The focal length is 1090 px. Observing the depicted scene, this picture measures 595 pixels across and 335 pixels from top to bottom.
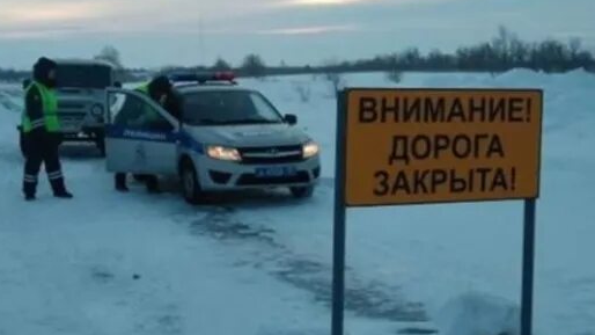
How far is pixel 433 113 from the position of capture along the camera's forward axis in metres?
6.78

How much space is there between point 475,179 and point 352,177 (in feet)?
3.06

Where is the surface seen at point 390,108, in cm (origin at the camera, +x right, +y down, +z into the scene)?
(55, -35, 659)

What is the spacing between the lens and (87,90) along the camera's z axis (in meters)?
24.2

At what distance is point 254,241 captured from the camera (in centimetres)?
1205

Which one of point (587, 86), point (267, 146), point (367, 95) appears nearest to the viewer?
point (367, 95)

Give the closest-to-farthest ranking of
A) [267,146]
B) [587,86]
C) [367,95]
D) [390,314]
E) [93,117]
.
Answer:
[367,95] < [390,314] < [267,146] < [93,117] < [587,86]

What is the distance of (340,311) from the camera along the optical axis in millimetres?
6558

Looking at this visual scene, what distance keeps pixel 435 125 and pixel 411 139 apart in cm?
20

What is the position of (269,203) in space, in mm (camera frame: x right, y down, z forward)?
(-396, 498, 15235)

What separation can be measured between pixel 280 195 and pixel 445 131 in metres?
9.34

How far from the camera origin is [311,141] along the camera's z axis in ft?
50.7

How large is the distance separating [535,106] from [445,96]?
703 millimetres

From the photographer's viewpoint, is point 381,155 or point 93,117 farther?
point 93,117

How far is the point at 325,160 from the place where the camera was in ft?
70.3

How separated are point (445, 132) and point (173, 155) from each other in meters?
9.31

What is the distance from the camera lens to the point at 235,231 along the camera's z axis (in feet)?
42.1

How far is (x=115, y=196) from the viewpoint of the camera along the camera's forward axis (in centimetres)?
1637

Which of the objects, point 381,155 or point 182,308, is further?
point 182,308

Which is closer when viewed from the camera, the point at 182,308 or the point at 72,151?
the point at 182,308

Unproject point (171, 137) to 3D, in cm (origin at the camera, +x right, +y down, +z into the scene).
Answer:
(-181, -43, 1573)

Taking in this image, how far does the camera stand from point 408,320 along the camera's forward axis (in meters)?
8.37

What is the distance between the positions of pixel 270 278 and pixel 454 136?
3550 millimetres
